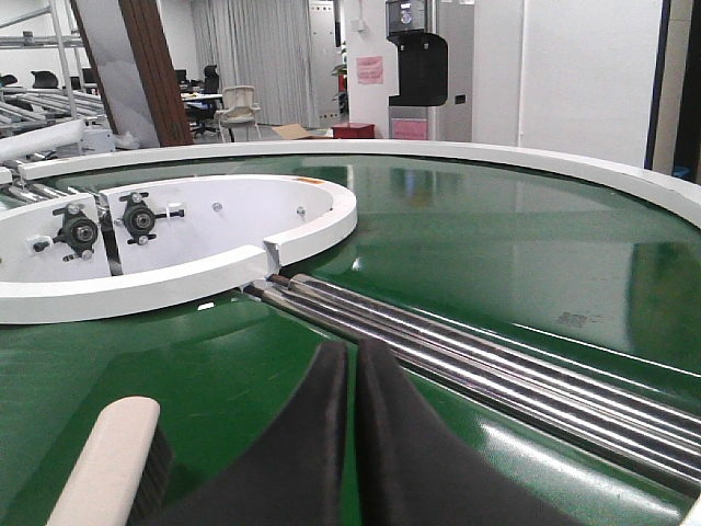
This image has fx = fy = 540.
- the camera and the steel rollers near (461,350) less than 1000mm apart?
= Yep
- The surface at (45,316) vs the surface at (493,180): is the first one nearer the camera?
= Yep
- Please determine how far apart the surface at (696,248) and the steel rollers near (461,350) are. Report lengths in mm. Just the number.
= 420
